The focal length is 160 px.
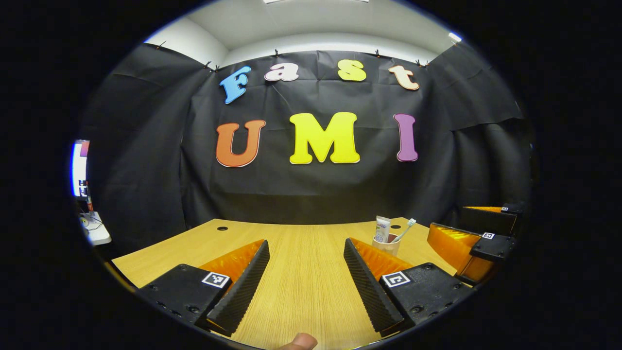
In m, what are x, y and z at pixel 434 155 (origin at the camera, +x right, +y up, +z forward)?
(0.682, 0.138, 0.642)

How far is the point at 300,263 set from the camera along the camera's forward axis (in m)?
0.372

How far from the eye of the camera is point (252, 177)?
69.5 cm

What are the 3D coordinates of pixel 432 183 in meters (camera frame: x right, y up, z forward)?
(0.676, -0.035, 0.663)

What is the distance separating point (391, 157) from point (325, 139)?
35.0 centimetres

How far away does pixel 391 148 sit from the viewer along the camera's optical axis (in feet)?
2.259

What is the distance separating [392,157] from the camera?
69.5 cm

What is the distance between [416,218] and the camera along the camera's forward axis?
27.21 inches

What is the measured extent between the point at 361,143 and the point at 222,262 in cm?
72.1

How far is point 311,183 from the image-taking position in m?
0.682

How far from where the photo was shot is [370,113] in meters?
0.677

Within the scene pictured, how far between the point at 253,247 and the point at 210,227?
0.628 meters

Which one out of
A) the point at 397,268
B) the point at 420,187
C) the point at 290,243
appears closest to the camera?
the point at 397,268

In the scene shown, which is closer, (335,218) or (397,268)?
(397,268)

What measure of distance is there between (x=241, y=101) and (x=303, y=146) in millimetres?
468

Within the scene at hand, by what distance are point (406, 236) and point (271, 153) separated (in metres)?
0.717

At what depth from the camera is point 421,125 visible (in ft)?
2.157

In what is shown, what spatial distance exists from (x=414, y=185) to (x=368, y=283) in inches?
32.51

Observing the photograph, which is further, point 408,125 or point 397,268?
point 408,125

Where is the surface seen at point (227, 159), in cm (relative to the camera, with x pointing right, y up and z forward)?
(-41.0, 10.3, 69.0)

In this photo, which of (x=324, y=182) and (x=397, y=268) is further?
(x=324, y=182)

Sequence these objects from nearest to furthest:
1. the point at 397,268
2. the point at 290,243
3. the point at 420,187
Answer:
the point at 397,268 < the point at 290,243 < the point at 420,187

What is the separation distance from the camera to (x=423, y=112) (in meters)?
0.628
